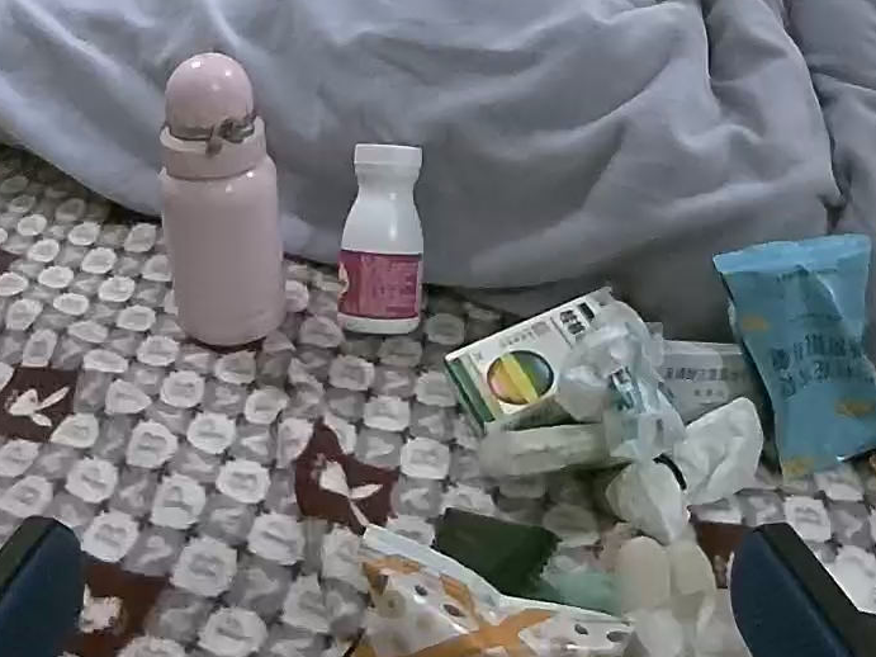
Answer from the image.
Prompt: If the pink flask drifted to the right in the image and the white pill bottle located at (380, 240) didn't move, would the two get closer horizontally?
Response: yes

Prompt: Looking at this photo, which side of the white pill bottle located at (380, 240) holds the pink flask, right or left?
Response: left

